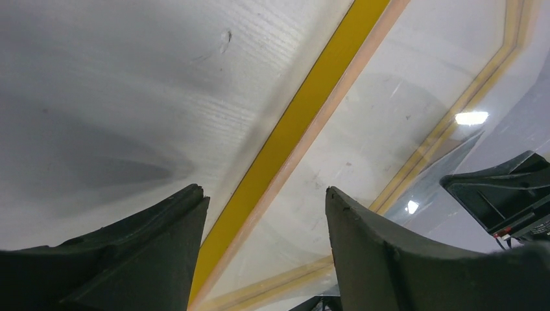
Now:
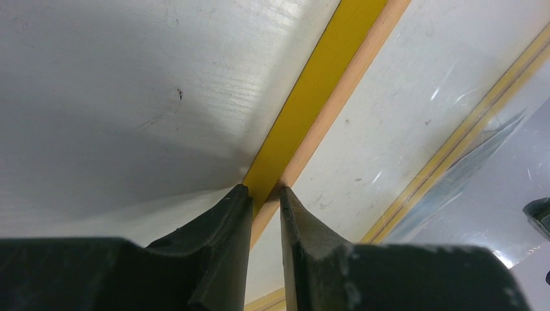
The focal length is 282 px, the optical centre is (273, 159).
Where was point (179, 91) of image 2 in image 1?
[229, 33]
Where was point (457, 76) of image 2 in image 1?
[434, 75]
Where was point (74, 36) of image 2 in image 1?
out of view
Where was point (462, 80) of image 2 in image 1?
[437, 80]
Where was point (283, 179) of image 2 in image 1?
moved
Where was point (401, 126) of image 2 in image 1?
[387, 115]
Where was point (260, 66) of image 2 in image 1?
[291, 25]
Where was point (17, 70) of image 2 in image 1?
out of view
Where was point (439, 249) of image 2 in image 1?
on the gripper
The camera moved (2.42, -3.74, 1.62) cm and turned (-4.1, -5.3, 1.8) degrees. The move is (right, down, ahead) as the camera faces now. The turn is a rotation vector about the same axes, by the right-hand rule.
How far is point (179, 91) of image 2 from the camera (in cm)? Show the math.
Match in image 1: (229, 33)
Lens distortion: small
Without the rotation = (229, 33) rotated by (4.1, 5.3, -1.8) degrees = (250, 11)
Shift in y = 11 - 91 = -80 px
Pixels from centre = 11 - 159 = -148 px
Depth = (focal length × move down - pixels from centre × move ahead) / shift = (282 × (-3.74) - (-148) × 1.62) / (-80) = (-1054.68 - (-239.76)) / (-80) = -814.92 / (-80) = 10.2 cm
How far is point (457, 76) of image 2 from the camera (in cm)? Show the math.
Match in image 1: (434, 75)
Lens distortion: small
Without the rotation = (434, 75) rotated by (4.1, 5.3, -1.8) degrees = (472, 41)
Shift in y = 41 - 76 = -35 px
Pixels from centre = 41 - 159 = -118 px
Depth = (focal length × move down - pixels from centre × move ahead) / shift = (282 × (-3.74) - (-118) × 1.62) / (-35) = (-1054.68 - (-191.16)) / (-35) = -863.52 / (-35) = 24.7 cm
